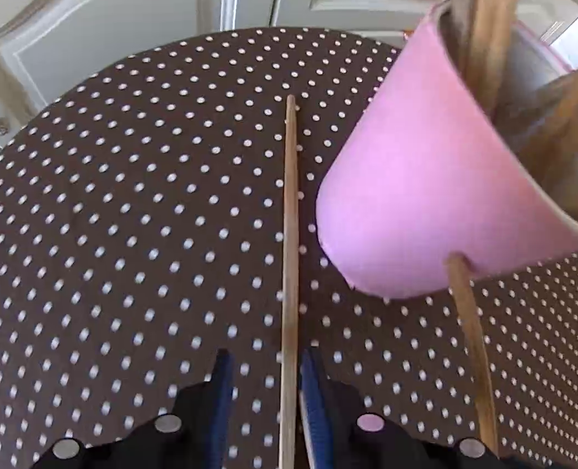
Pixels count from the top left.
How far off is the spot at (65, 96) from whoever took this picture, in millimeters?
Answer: 151
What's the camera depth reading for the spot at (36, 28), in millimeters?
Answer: 222
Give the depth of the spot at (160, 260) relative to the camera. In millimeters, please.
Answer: 139
